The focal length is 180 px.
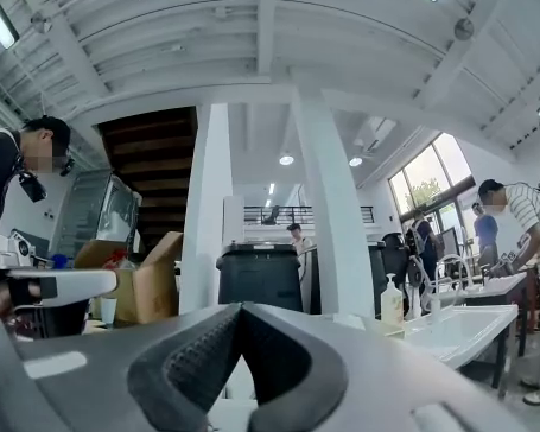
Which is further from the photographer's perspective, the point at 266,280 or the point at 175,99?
the point at 175,99

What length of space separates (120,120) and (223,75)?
4.686 feet

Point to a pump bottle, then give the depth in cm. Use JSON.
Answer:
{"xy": [392, 304], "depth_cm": 74.8}

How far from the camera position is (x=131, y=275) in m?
0.73

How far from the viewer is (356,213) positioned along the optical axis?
1.00 metres

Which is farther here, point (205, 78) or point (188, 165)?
point (188, 165)

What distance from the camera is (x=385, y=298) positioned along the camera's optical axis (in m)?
0.79

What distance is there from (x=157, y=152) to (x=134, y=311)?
1865 mm

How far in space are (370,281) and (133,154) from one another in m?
2.66

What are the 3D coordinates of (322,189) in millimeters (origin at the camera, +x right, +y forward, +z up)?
(312, 1060, 157)

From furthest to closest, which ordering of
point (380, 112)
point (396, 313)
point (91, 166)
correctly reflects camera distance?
point (91, 166), point (380, 112), point (396, 313)

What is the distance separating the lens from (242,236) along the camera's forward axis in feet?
7.42

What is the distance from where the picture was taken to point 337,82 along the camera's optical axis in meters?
1.48

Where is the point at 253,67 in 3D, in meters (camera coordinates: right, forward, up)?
(-0.111, 1.405, 1.410)

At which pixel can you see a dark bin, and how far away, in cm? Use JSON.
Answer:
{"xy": [260, 272], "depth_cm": 113.1}

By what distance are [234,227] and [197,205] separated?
3.793 ft

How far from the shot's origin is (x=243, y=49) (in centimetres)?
124.4

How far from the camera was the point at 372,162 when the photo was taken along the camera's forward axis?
6386mm

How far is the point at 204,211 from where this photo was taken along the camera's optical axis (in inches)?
50.37
